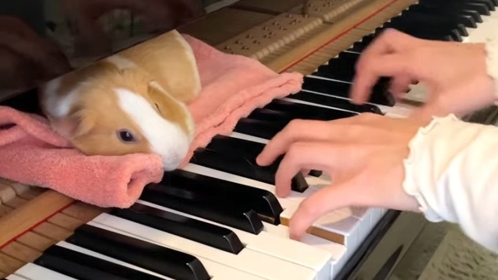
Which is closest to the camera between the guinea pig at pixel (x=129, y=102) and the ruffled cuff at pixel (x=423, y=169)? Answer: the ruffled cuff
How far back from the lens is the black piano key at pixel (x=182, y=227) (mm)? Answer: 746 mm
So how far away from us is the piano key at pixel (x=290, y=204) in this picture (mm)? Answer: 776 mm
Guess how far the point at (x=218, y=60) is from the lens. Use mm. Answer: 975 mm
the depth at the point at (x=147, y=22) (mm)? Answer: 789 mm
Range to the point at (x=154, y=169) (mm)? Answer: 780 mm
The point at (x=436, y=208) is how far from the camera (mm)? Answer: 700 mm
